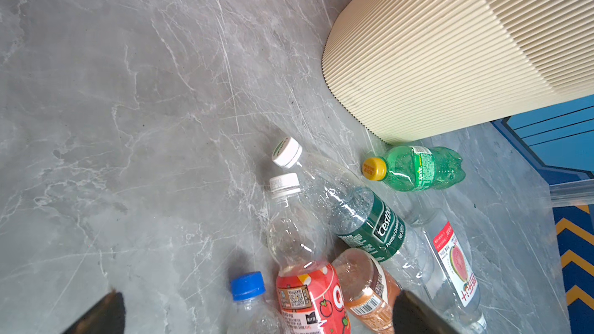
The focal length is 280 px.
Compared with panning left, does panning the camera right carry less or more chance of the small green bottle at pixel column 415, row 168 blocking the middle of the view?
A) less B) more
B
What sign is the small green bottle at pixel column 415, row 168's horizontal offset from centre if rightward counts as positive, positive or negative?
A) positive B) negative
A
